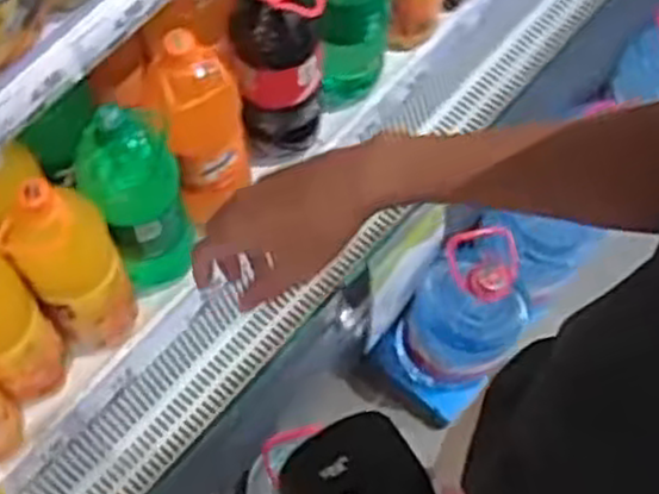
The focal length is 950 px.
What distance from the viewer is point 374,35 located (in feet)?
3.713

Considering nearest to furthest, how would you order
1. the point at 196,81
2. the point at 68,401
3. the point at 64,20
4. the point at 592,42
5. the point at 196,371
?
the point at 64,20, the point at 196,81, the point at 68,401, the point at 196,371, the point at 592,42

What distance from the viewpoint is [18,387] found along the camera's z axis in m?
1.011

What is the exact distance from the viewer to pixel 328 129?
1266 millimetres

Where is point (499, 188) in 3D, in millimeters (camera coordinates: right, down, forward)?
(100, -34, 565)

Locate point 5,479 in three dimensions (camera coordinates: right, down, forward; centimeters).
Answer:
(-36.9, 26.5, 105.6)

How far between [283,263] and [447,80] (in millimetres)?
796

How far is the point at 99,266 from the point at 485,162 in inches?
20.68

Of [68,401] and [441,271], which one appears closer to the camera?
[68,401]

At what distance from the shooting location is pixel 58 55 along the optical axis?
2.693 feet

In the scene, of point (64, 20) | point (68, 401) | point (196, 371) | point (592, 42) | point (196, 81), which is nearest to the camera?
point (64, 20)

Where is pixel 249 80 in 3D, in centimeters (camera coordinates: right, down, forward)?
(-9.1, -18.9, 107.9)

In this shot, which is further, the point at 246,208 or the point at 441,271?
the point at 441,271

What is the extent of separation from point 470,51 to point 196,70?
517 mm

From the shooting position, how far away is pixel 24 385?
1.016m

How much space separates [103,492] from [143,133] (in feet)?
1.649

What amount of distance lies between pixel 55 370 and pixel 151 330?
0.135 meters

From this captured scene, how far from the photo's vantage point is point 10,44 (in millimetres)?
777

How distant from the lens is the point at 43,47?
2.657ft

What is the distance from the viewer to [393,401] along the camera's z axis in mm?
1544

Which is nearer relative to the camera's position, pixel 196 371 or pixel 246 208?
pixel 246 208

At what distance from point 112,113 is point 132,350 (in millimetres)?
346

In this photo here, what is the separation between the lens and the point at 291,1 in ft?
3.231
